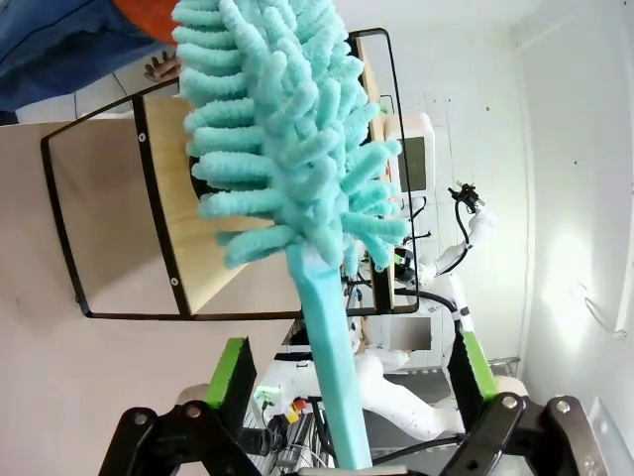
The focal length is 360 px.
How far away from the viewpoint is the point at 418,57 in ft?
10.382

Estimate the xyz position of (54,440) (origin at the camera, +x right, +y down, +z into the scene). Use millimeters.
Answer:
(-276, 208, 259)

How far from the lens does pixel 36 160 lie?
28.5 centimetres

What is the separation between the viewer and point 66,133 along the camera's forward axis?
1.072ft

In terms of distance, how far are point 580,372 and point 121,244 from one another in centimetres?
375.6

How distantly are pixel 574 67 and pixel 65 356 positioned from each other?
3.566m

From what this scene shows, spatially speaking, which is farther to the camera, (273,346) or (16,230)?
(273,346)

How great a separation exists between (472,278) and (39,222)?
155.80 inches

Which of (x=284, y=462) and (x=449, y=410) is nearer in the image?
(x=449, y=410)

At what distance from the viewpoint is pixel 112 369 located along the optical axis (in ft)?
1.216

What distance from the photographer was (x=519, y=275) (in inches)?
138.80

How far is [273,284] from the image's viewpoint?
925 millimetres

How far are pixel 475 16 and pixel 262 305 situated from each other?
356.8 cm

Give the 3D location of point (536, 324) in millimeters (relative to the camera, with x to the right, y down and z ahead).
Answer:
(2475, 922, 3437)

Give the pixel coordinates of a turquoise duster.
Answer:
(288, 130)

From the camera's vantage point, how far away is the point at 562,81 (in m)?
2.453

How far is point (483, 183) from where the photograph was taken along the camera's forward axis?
3.378 meters
